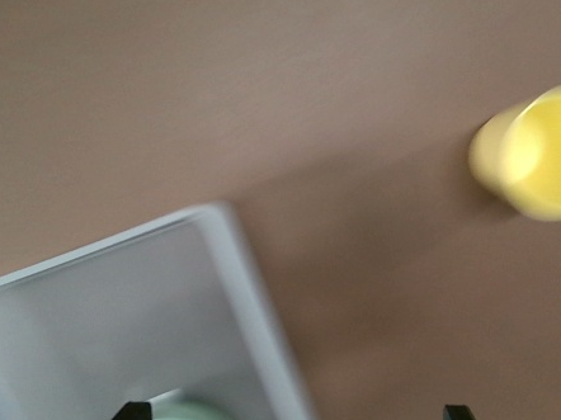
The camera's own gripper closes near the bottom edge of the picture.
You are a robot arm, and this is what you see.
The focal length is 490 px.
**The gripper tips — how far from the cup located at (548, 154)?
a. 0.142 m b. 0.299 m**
b

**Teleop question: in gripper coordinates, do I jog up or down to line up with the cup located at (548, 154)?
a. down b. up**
b

